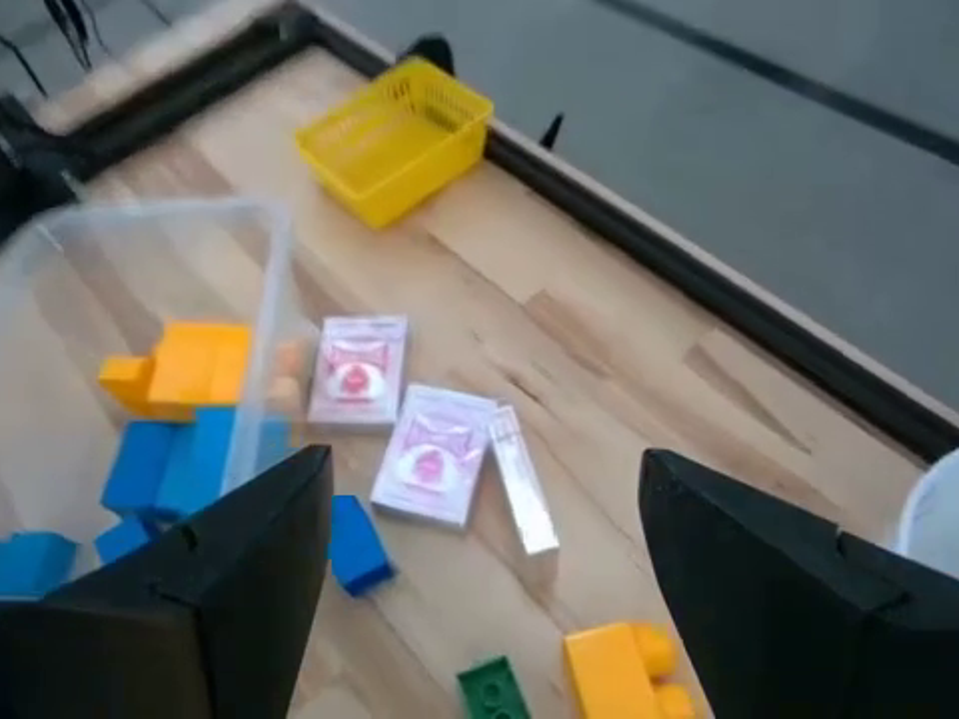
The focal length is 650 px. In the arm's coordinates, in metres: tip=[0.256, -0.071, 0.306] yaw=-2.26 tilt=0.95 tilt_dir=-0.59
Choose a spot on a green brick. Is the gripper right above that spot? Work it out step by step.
Green brick: pixel (496, 688)
Where the gripper would land: (523, 692)
Gap right in the image ~ -0.014 m
Gap up in the image ~ 0.003 m
Image right, in the arm's axes = (cos(yaw), sin(yaw)) = (cos(-2.26), sin(-2.26)) = (-0.636, -0.772)
Image up, in the arm's axes = (-sin(yaw), cos(yaw)) = (0.772, -0.636)
Move = gap right * image right + gap up * image up = -0.014 * (-0.636, -0.772) + 0.003 * (0.772, -0.636) = (0.011, 0.009) m
New position = tip + move = (0.256, -0.071) + (0.011, 0.009) = (0.267, -0.062) m
Distance to move = sqrt(0.011**2 + 0.009**2) = 0.014 m
Lined up (within 0.02 m)? 0.014 < 0.02, so yes
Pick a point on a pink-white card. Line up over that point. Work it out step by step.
Pink-white card: pixel (430, 470)
Where the gripper would land: (523, 692)
Gap right in the image ~ -0.051 m
Gap up in the image ~ 0.136 m
Image right, in the arm's axes = (cos(yaw), sin(yaw)) = (cos(-2.26), sin(-2.26)) = (-0.636, -0.772)
Image up, in the arm's axes = (-sin(yaw), cos(yaw)) = (0.772, -0.636)
Move = gap right * image right + gap up * image up = -0.051 * (-0.636, -0.772) + 0.136 * (0.772, -0.636) = (0.137, -0.047) m
New position = tip + move = (0.256, -0.071) + (0.137, -0.047) = (0.393, -0.118) m
Distance to move = sqrt(0.137**2 + (-0.047)**2) = 0.145 m
Lined up before the move (within 0.02 m)? 0.145 >= 0.02, so no
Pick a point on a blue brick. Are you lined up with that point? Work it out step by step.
Blue brick: pixel (136, 472)
Where the gripper would land: (523, 692)
Gap right in the image ~ -0.254 m
Gap up in the image ~ 0.138 m
Image right, in the arm's axes = (cos(yaw), sin(yaw)) = (cos(-2.26), sin(-2.26)) = (-0.636, -0.772)
Image up, in the arm's axes = (-sin(yaw), cos(yaw)) = (0.772, -0.636)
Move = gap right * image right + gap up * image up = -0.254 * (-0.636, -0.772) + 0.138 * (0.772, -0.636) = (0.268, 0.108) m
New position = tip + move = (0.256, -0.071) + (0.268, 0.108) = (0.524, 0.037) m
Distance to move = sqrt(0.268**2 + 0.108**2) = 0.289 m
Lined up (within 0.02 m)? 0.289 >= 0.02, so no
